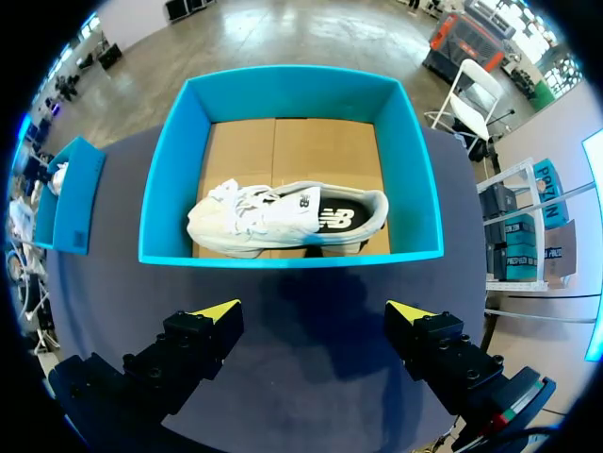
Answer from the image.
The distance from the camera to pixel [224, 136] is 33.9 cm.
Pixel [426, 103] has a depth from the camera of 146.8 cm.
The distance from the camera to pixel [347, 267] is 33.2 cm.
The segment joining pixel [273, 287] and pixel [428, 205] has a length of 26.5 cm.
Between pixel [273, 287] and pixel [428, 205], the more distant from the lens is pixel [273, 287].
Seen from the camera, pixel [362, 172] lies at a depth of 35.8 cm.
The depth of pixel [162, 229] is 21.4 cm.
